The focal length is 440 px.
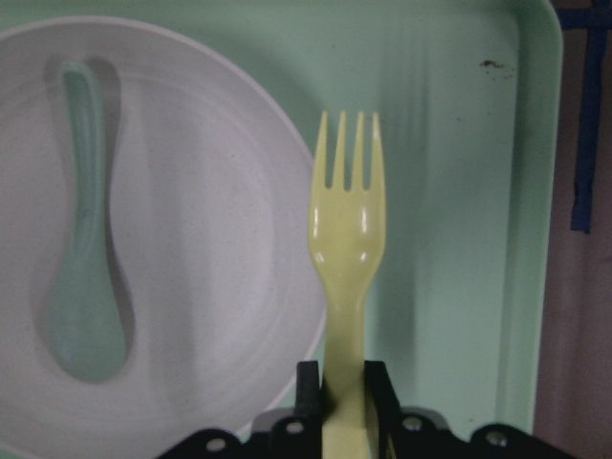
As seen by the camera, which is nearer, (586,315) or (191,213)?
(191,213)

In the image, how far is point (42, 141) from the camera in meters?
0.201

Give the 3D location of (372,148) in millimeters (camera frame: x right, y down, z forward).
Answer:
(26, -33, 178)

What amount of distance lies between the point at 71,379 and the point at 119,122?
12.8 centimetres

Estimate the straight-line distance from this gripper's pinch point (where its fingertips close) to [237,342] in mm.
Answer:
77

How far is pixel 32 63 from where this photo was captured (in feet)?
0.612

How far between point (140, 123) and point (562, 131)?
0.665ft

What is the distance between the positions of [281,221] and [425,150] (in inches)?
3.03

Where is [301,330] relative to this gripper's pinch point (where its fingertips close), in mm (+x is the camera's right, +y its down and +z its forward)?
(-15, -9, 57)

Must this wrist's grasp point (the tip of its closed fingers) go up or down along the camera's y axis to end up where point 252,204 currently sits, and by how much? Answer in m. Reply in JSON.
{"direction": "up", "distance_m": 0.071}

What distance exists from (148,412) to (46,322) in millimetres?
67

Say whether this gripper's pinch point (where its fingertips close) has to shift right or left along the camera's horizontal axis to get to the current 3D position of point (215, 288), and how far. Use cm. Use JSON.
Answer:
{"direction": "left", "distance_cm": 5.7}

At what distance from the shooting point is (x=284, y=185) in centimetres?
20.9

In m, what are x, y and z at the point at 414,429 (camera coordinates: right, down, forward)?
(0.027, 0.050, 0.111)

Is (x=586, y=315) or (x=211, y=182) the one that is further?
(x=586, y=315)

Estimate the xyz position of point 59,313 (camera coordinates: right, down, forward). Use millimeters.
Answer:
(-118, 39, 210)

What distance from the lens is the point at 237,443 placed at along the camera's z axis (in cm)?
10.8

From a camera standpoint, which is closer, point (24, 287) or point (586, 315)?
point (24, 287)

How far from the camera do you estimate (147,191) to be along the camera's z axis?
0.207 metres

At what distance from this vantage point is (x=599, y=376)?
238 millimetres

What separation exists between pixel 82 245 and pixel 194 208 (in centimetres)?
5.4

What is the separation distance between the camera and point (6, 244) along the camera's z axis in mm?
207

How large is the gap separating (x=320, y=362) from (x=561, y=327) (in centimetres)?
12.8

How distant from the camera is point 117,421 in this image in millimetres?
224

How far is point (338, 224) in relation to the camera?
6.59 inches
